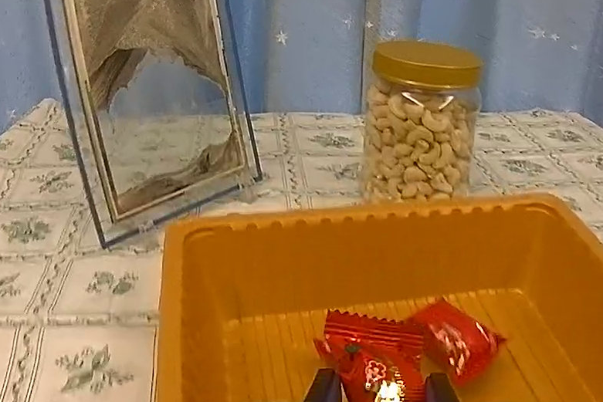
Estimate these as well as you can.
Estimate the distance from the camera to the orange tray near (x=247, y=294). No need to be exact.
0.37 meters
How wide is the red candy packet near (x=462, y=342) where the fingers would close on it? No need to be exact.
0.03 meters
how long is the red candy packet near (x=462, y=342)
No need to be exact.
0.05 meters
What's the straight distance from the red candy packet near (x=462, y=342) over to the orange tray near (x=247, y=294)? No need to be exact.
0.14 meters
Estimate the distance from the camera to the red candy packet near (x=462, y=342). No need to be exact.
0.33 meters
